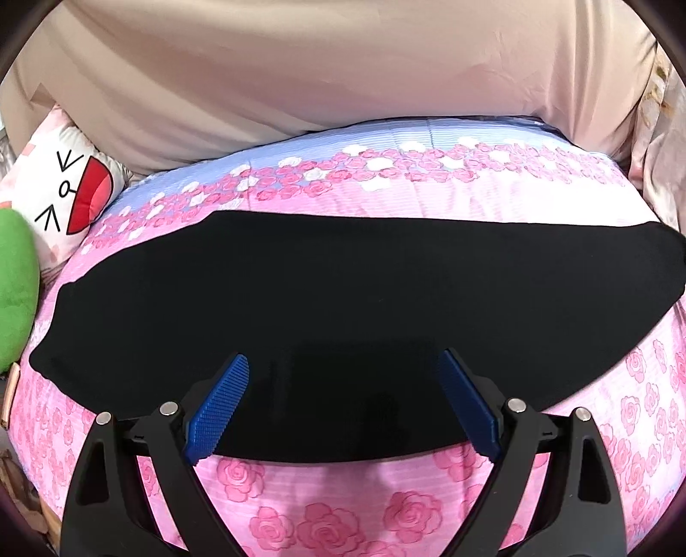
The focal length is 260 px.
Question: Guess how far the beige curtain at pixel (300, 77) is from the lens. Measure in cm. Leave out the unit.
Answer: 29.9

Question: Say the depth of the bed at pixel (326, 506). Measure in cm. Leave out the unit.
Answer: 11.0

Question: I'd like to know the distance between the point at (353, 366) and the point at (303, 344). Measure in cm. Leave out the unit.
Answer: 3.8

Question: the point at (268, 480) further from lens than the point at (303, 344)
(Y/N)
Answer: N

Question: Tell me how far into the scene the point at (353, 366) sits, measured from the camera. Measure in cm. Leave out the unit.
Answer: 16.2

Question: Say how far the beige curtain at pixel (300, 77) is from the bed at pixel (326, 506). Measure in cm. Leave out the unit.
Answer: 46.7

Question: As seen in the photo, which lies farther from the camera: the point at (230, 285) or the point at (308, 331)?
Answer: point at (230, 285)

